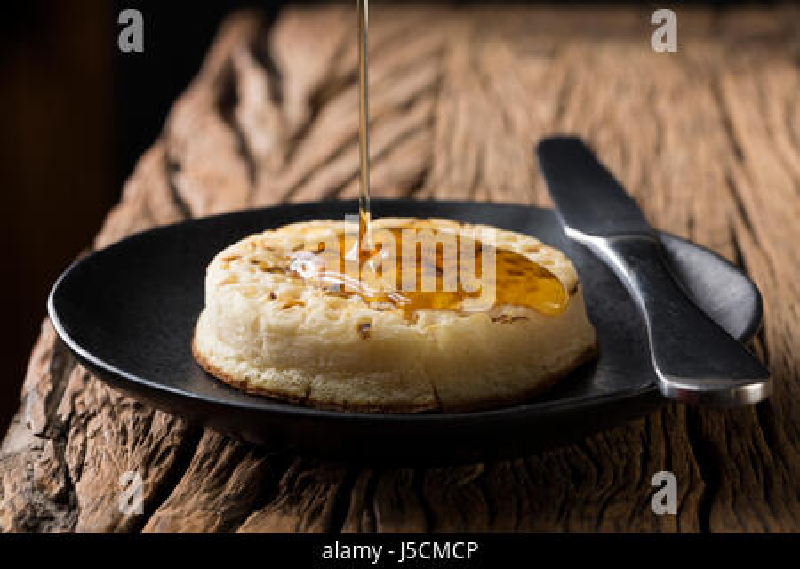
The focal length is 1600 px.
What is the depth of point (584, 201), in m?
0.476
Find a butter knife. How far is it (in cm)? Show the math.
Pixel: (651, 283)
Edges: (544, 141), (736, 404)
Apparent size = sqrt((736 - 544)**2 + (404 - 141)**2) = 326 px
True size ~ 8.2 cm
Depth = focal length * true size / apparent size = 1600 * 8.2 / 326 = 40.2 cm
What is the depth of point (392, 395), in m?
0.380
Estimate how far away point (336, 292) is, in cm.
39.7
